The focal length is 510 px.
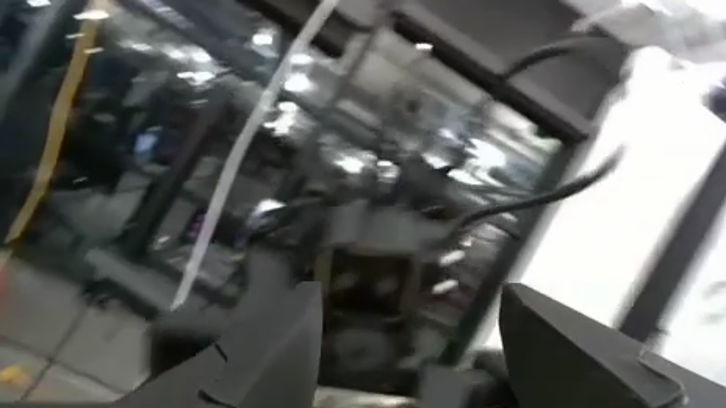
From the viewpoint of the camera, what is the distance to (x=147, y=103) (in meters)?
3.050

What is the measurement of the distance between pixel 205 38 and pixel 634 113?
2.763 m

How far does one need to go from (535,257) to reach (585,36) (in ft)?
4.894

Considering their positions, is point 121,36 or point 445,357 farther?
point 445,357

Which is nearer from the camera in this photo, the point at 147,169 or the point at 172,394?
the point at 172,394

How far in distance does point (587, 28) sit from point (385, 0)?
4.415ft

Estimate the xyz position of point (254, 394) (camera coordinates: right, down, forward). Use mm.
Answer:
(-14, 24, 62)

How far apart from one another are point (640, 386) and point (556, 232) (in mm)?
3630

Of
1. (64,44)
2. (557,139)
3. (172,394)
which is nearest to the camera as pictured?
(172,394)

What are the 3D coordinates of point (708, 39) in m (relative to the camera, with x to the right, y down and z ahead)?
(1.988, -0.947, 2.914)

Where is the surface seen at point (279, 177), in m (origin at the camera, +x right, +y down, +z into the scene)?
(-0.542, -0.171, 3.284)

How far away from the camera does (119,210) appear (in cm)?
308.0

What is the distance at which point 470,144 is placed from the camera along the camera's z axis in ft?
11.362

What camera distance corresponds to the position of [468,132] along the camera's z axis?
344.3 centimetres

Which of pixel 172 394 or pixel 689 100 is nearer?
pixel 172 394

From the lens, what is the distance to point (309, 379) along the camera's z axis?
9.1 cm

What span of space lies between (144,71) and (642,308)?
308.6 centimetres

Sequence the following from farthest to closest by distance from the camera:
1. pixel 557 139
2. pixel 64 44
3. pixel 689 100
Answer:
1. pixel 557 139
2. pixel 689 100
3. pixel 64 44

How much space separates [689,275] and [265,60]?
2916 millimetres

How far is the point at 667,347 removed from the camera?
3104 mm

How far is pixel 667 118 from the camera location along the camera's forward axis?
3196mm

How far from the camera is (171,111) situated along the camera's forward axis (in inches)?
121.31

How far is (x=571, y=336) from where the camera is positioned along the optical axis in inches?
3.04
